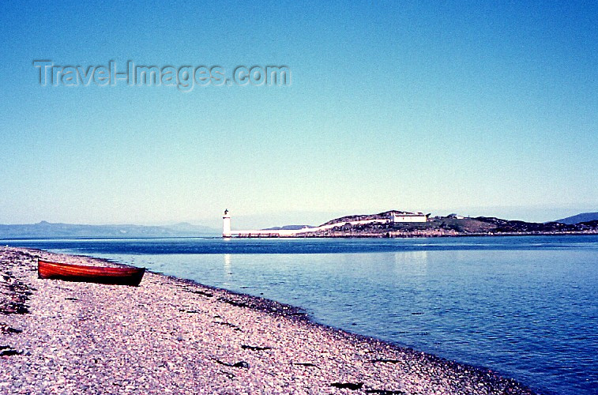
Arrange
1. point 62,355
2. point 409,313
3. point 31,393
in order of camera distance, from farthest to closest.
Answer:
point 409,313 > point 62,355 > point 31,393

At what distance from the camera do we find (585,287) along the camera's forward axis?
34861 mm

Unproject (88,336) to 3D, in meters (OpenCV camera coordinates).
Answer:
(-6.35, 4.21, 15.05)

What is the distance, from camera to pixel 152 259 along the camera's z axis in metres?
72.5

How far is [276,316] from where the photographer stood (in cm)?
2304

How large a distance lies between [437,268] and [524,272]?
9.20 m

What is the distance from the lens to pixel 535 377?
14.3m

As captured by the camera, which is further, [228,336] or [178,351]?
[228,336]

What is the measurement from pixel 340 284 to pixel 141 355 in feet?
83.5

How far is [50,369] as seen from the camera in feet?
37.3

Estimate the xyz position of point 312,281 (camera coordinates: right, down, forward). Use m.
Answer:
(1.08, 6.79, 40.12)

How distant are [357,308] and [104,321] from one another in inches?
520

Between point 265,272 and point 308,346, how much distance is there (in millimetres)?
32874

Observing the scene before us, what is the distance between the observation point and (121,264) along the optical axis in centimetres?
5868

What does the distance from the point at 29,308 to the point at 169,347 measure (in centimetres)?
750

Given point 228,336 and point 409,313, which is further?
point 409,313

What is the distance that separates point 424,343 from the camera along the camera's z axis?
1843cm

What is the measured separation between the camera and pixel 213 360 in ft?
45.5

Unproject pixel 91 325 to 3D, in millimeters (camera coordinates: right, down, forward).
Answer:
(-6990, 4328, 16819)

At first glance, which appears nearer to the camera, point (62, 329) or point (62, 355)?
point (62, 355)

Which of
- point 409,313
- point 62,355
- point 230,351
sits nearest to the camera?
point 62,355

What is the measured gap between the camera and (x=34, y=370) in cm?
1117

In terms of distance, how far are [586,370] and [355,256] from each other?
63353mm
